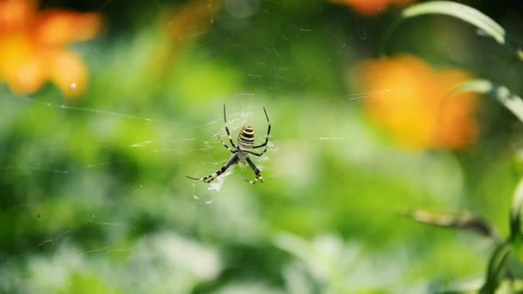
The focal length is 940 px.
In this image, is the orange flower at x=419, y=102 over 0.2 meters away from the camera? Yes
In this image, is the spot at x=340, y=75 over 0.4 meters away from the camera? Yes
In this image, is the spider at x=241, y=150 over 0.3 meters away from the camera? Yes
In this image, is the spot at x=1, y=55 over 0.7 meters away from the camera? No
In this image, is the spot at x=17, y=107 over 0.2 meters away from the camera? Yes
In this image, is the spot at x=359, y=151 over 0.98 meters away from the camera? No
